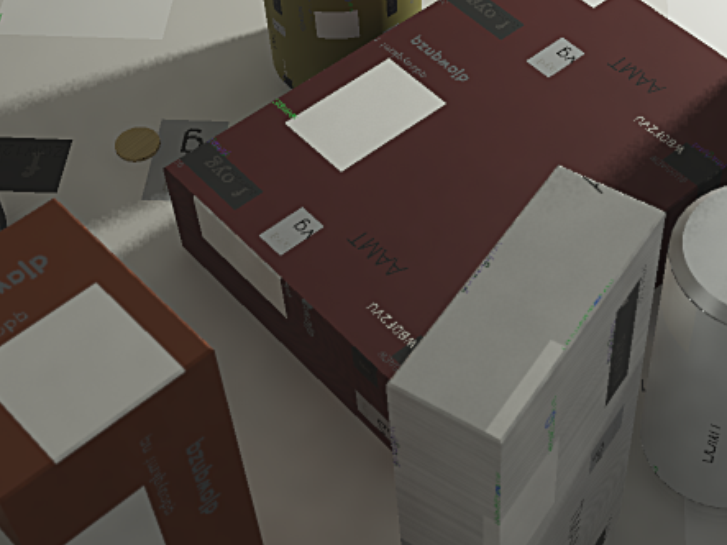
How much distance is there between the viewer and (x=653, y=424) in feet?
1.800

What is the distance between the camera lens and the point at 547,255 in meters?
0.410

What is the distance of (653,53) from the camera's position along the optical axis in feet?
2.108

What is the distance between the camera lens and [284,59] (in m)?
0.698

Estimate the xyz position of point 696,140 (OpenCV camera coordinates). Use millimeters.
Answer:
(139, -55, 609)

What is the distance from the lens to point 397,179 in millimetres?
605

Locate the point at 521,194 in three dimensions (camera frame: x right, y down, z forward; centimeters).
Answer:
(6.4, -3.2, 59.6)

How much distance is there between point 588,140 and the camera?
24.12 inches

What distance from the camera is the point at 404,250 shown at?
0.582 meters

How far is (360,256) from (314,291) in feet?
0.079

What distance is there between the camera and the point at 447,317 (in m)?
0.399
